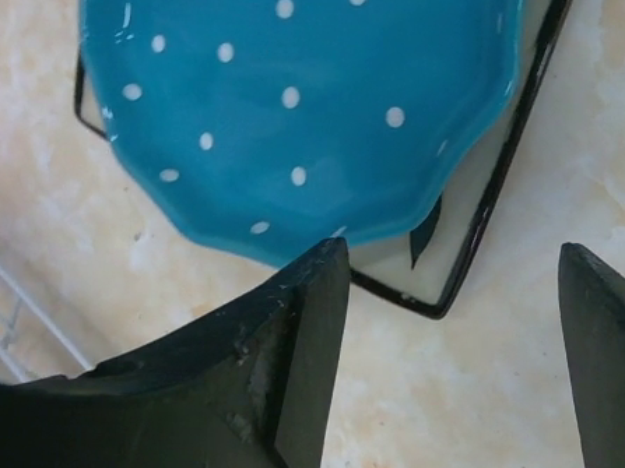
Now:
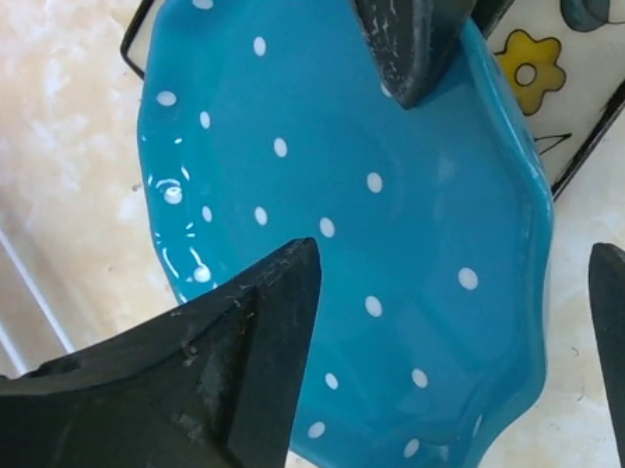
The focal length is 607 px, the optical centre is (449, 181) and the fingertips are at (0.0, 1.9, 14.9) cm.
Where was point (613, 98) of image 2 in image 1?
[541, 32]
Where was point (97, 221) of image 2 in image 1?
[115, 276]
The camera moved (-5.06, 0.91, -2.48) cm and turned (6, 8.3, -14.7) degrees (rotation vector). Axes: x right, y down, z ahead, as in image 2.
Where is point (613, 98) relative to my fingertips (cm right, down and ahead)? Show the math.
Match in image 1: (541, 32)
Lens distortion: small
With the camera's turn undone = (541, 32) rotated by (-6, -8.3, 14.7) degrees = (478, 115)
Parallax in x = 478 - 613 = -135 px
Pixels from centre = 478 - 449 = 29 px
Depth = (focal length * move right - pixels from centre * move ahead) / parallax = (607 * (-5.06) - 29 * (-2.48)) / (-135) = (-3071.42 - (-71.92)) / (-135) = -2999.5 / (-135) = 22.2 cm
Right of the camera = (x - centre x) * depth / focal length = (613 - 449) * 22.2 / 607 = 6.0 cm
Down from the camera = (y - centre y) * depth / focal length = (98 - 181) * 22.2 / 607 = -3.0 cm
From the fingertips = (right, down, depth) - fingertips = (6.0, -3.0, 22.2) - (0.0, 1.9, 14.9) = (6.0, -4.9, 7.3) cm
Is that point where the fingertips would close? no
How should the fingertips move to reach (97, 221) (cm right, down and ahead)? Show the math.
Match in image 1: (115, 276)
Lens distortion: small
With the camera's turn undone = (115, 276) rotated by (-6, -8.3, 14.7) degrees = (-40, 244)
Parallax in x = -40 - 97 = -137 px
Pixels from centre = -40 - 449 = -489 px
Depth = (focal length * move right - pixels from centre * move ahead) / parallax = (607 * (-5.06) - (-489) * (-2.48)) / (-137) = (-3071.42 - 1212.72) / (-137) = -4284.14 / (-137) = 31.3 cm
Right of the camera ~ -18.4 cm
Down from the camera ~ 2.1 cm
From the fingertips = (right, down, depth) - fingertips = (-18.4, 2.1, 31.3) - (0.0, 1.9, 14.9) = (-18.4, 0.2, 16.4) cm
Is that point where the fingertips would close? no
